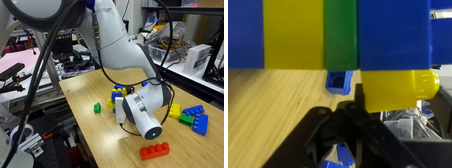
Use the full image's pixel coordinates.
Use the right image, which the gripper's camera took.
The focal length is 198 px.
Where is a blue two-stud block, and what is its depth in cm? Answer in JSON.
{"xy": [395, 22], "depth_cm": 10.9}
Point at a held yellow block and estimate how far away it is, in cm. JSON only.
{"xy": [389, 90], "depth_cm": 14.1}
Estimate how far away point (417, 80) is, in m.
0.146
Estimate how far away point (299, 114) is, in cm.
24.9
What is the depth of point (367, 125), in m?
0.097
